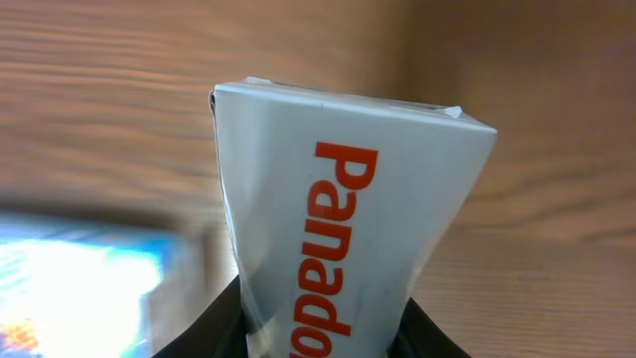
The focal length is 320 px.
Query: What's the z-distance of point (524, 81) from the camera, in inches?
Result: Around 7.3 inches
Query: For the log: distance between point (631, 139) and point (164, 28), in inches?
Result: Around 11.3 inches
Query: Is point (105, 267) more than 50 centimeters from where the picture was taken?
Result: No
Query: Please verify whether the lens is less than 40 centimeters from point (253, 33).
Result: Yes
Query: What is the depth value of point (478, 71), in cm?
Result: Around 18.6 centimeters
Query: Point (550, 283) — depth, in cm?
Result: Around 21.4 centimeters
